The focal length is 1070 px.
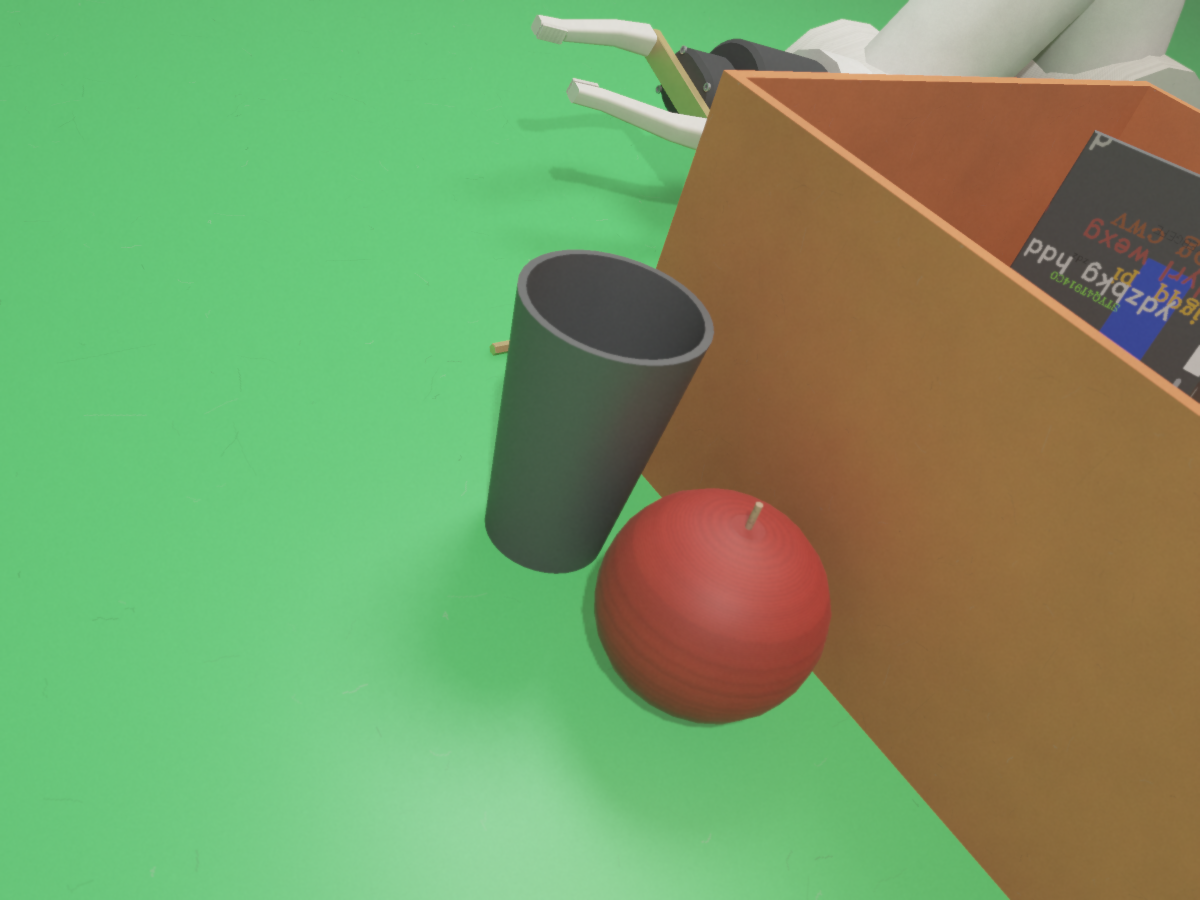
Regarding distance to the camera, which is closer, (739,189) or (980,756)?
(980,756)

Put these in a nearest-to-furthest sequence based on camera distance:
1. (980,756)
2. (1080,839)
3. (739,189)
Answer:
(1080,839) → (980,756) → (739,189)

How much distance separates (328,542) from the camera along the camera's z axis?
0.40 m

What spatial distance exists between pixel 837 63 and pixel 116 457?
0.49m

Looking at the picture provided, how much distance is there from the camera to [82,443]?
1.312 ft

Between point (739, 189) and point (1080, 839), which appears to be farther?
point (739, 189)

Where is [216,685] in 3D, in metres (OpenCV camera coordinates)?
(-0.120, 0.074, 0.337)

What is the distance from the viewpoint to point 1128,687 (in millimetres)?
306

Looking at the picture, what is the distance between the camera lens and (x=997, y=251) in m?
0.58

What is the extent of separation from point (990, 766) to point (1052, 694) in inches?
1.52

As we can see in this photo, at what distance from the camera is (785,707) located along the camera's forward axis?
1.287 feet

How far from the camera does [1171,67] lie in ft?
2.20

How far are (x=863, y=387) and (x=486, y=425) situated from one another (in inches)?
6.94

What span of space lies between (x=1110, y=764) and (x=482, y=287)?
367 millimetres

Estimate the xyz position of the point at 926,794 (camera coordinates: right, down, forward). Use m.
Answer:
(0.114, 0.120, 0.375)

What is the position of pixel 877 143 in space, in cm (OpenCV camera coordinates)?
(11.8, -13.1, 45.8)

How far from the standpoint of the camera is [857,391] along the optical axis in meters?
0.37

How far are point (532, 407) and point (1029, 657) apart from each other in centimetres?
17.7

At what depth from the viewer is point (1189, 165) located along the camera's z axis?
0.55 m

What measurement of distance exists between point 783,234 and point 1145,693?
187mm

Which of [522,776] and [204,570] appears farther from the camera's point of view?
[204,570]

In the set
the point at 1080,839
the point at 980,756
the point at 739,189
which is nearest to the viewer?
the point at 1080,839

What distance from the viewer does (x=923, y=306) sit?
339mm
